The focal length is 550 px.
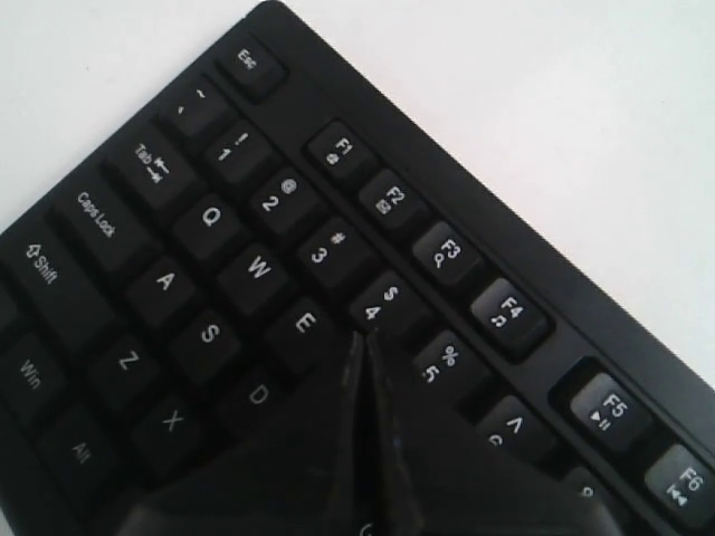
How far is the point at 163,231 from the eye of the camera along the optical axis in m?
0.143

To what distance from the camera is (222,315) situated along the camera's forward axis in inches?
5.31

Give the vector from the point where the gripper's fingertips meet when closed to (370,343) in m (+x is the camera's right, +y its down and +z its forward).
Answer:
(0.001, -0.015, -0.013)

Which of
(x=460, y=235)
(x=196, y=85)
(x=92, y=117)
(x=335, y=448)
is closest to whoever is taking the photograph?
(x=335, y=448)

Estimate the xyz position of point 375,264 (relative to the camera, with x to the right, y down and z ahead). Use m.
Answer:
(0.005, 0.004, 0.132)

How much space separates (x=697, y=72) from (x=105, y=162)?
169 millimetres

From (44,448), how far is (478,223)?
0.119 metres

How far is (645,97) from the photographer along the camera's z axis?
15.9 centimetres

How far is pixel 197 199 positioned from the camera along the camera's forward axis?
143 mm

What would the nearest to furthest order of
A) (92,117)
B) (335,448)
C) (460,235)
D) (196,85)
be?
(335,448), (460,235), (196,85), (92,117)

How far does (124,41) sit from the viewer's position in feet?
0.603

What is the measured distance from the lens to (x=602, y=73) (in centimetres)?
16.3

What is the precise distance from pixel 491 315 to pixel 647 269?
2.05 inches

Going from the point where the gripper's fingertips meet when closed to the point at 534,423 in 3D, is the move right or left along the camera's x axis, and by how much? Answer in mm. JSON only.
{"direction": "right", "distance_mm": 36}

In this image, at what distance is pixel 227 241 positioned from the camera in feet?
0.457

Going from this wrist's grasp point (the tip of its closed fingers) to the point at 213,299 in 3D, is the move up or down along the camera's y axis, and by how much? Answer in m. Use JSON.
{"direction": "up", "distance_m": 0.020}

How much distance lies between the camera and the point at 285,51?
153mm

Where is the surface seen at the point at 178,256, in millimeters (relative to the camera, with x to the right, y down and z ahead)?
(-46, 3, 141)

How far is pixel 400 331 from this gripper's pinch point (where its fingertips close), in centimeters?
1.8

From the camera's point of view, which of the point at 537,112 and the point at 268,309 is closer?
the point at 268,309

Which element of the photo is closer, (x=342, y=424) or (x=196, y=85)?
(x=342, y=424)

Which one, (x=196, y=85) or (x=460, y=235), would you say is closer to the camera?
(x=460, y=235)

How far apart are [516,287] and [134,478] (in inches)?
3.90

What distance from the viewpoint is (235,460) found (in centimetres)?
6.6

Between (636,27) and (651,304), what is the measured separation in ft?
0.273

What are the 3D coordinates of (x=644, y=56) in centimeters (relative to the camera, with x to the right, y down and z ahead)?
(8.4, -5.5, 16.3)

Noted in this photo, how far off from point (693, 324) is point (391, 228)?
81 millimetres
